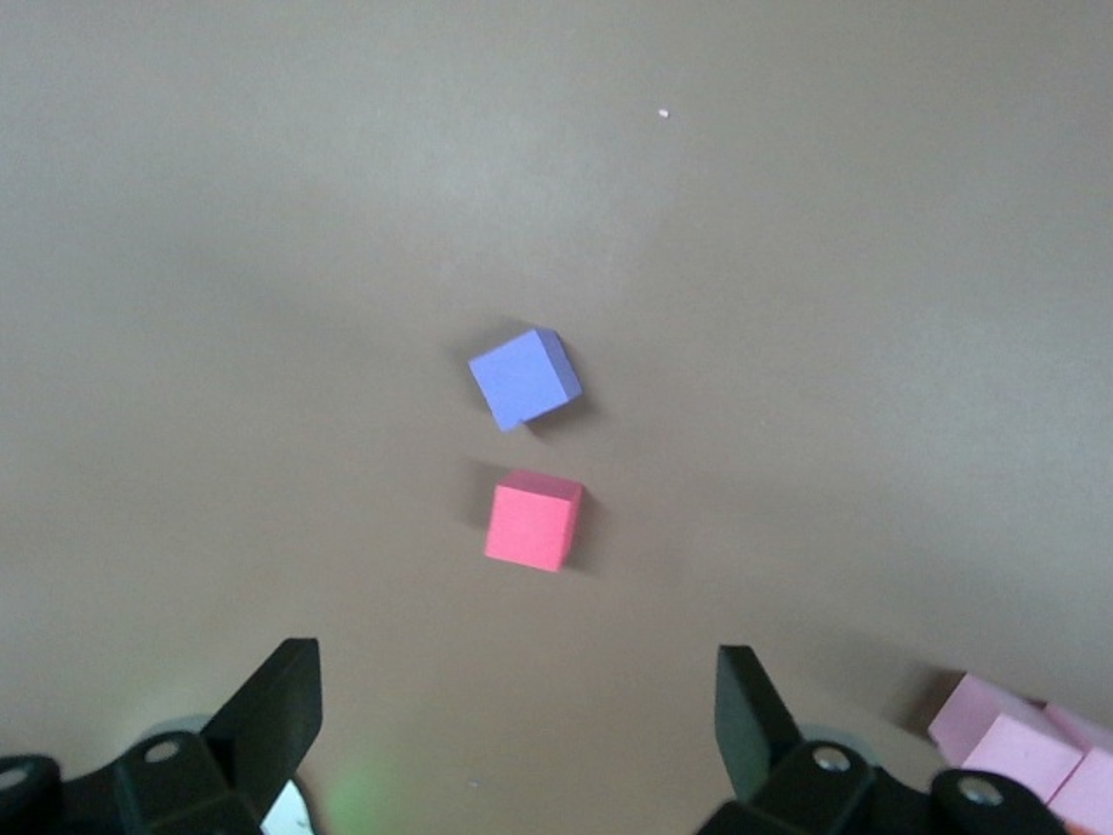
Question: So how far away from us is the pink block @ (534,512) in this picture? In millimeters, please.
Answer: 522 millimeters.

Question: Please work out how wide the pink block @ (534,512) is. In millimeters, please.
Answer: 65 millimeters.

Question: Hey, how wide's the light blue block @ (527,378)? In millimeters, please.
Answer: 70 millimeters.

Question: What depth would a depth sensor at the camera report for the light blue block @ (527,378)? In millimeters, please.
Answer: 507 millimeters.

Question: How far does the camera sit from the matte pink foam cube @ (986,729)? In millimeters, please.
Answer: 483 millimeters.

